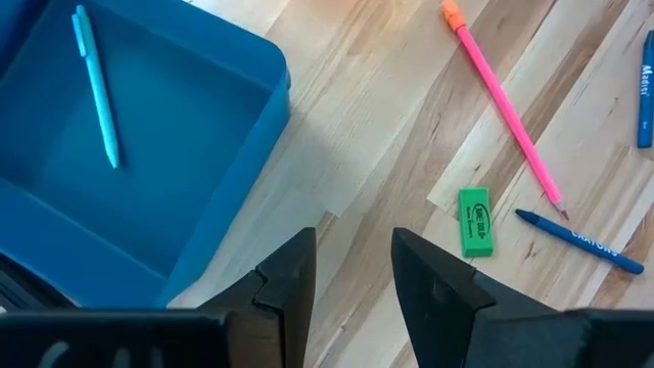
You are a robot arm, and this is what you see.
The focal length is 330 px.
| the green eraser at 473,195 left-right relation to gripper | Right. |
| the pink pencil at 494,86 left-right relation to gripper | Right. |
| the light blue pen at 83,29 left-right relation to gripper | Left. |
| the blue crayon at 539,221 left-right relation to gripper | Right. |
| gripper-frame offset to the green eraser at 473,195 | Right by 9.3 centimeters / down by 3.2 centimeters / forward by 12.4 centimeters. |
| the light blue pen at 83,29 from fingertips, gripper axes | Left by 21.0 centimeters / up by 8.5 centimeters / forward by 19.5 centimeters. |
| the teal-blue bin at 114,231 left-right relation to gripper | Left. |
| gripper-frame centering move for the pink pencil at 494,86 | Right by 11.1 centimeters / up by 4.2 centimeters. |
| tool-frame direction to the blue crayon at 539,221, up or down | Down. |
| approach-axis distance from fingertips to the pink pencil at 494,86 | 15.8 centimeters. |
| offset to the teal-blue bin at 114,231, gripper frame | Left by 17.7 centimeters / down by 6.5 centimeters / forward by 13.1 centimeters. |
